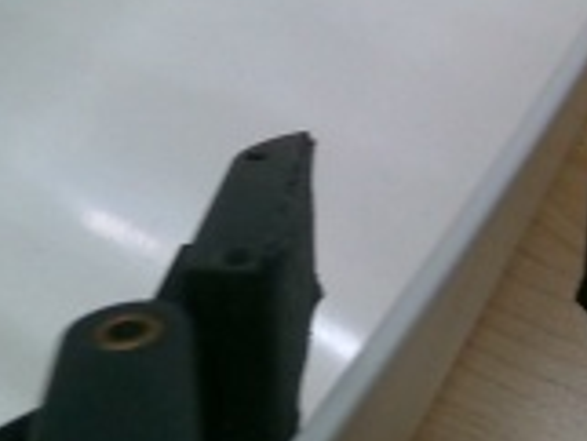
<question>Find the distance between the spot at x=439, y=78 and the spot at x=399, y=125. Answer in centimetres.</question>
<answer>around 1.9 centimetres</answer>
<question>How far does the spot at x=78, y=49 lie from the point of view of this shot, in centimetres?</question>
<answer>around 23.7 centimetres</answer>
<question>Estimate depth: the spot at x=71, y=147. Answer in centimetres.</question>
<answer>around 21.8 centimetres</answer>
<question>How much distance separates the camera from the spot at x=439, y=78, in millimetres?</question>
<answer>around 212 millimetres</answer>
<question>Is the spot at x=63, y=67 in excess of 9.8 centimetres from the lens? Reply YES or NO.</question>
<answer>YES</answer>
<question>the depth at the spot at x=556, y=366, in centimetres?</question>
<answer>around 16.6 centimetres</answer>
